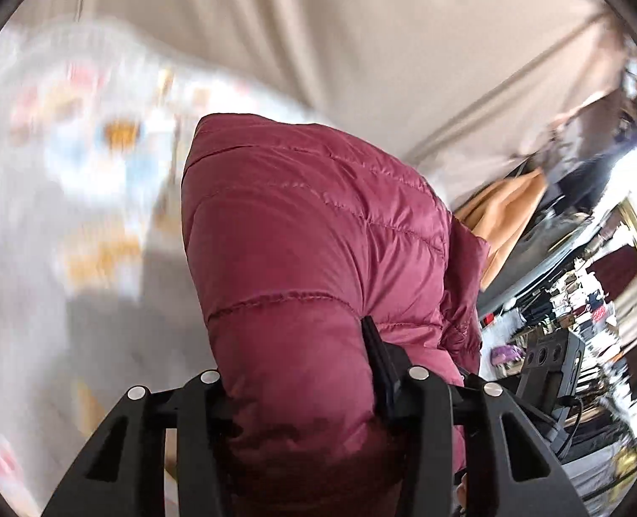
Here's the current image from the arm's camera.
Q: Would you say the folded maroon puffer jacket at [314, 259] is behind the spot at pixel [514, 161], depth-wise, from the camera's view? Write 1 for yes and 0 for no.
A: 0
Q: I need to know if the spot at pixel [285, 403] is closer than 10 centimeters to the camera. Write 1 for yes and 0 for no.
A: 1
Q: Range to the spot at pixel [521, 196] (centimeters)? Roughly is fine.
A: It's 64 centimeters away.
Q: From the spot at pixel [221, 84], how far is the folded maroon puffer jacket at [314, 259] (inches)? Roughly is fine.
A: Straight line: 21 inches.
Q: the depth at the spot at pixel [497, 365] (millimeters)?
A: The depth is 3248 millimeters.
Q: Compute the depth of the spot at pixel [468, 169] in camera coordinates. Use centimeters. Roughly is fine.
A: Approximately 66 centimeters.
